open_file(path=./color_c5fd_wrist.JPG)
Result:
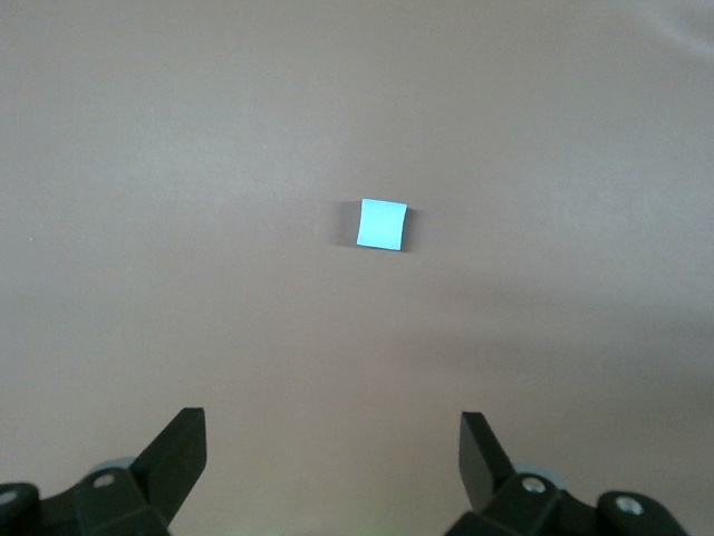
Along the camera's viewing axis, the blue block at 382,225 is 57.9 centimetres out.
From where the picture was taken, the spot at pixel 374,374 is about 66.2 centimetres away.
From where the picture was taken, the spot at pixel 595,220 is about 62.9 centimetres away.
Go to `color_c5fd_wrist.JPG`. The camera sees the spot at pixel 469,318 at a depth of 64.9 centimetres.
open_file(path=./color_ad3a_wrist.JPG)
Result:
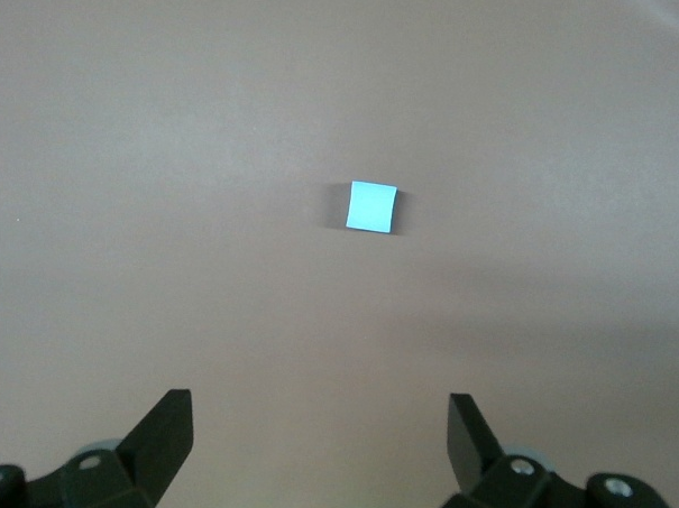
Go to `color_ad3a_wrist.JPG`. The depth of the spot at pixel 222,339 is 66.8 centimetres.
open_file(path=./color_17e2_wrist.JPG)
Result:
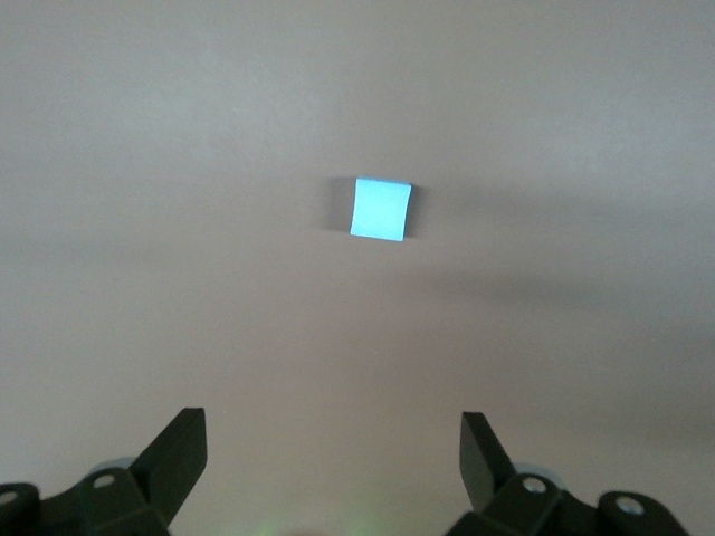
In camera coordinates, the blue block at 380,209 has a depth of 46.9 centimetres.
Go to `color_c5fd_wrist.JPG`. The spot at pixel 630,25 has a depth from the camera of 59.9 centimetres.
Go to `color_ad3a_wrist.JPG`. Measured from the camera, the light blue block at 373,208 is 57.7 centimetres away.
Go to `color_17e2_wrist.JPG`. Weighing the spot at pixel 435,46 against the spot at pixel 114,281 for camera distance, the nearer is the spot at pixel 435,46.
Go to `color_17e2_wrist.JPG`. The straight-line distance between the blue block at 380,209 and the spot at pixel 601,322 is 33.1 centimetres.
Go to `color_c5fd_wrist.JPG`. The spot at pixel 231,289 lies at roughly 65.4 centimetres from the camera.
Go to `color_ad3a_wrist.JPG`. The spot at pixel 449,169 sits 62.6 centimetres from the camera.
